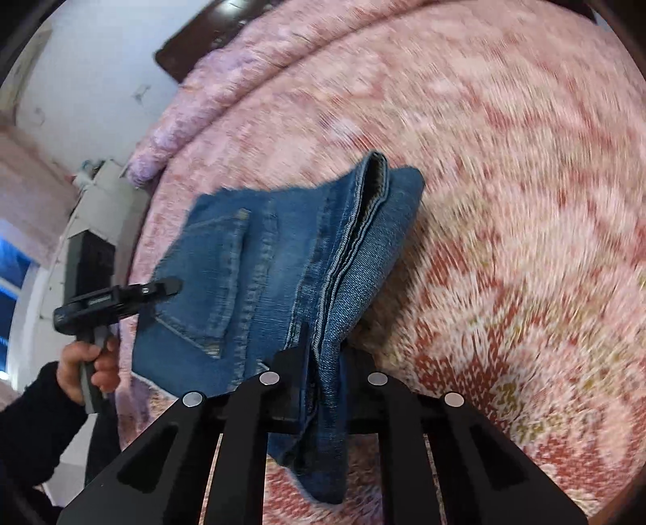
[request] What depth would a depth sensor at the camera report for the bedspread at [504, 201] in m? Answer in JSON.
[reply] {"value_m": 0.137}
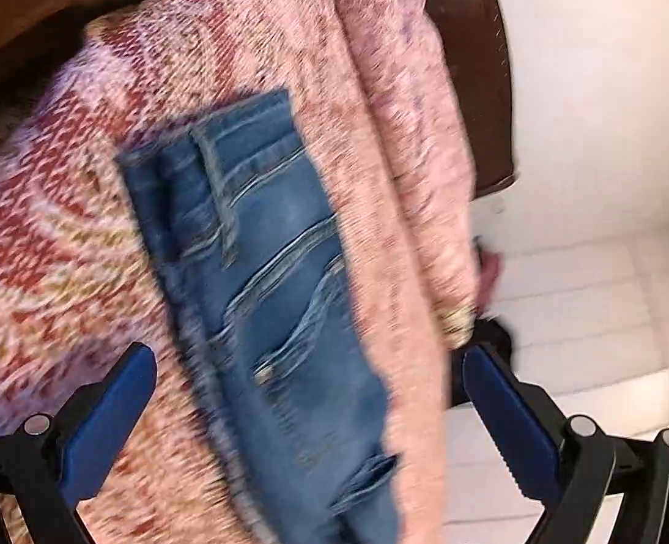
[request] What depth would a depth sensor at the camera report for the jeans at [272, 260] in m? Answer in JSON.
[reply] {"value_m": 0.184}
